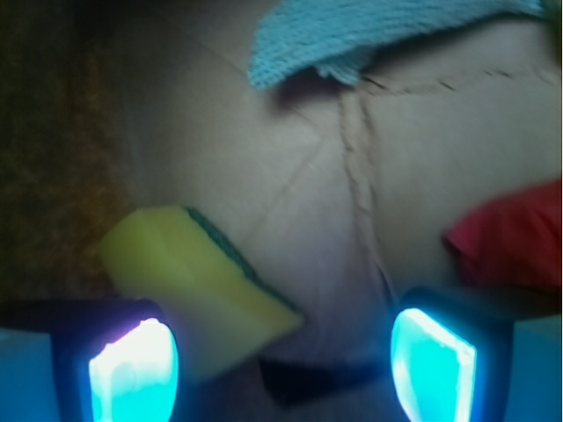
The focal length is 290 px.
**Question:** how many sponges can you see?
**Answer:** There is one sponge in view.

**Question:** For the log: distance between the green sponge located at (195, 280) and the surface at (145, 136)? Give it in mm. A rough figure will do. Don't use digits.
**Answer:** Sixty-two millimetres

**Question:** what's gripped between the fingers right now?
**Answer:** nothing, they're apart

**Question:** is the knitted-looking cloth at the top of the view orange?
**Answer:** no, it's light blue

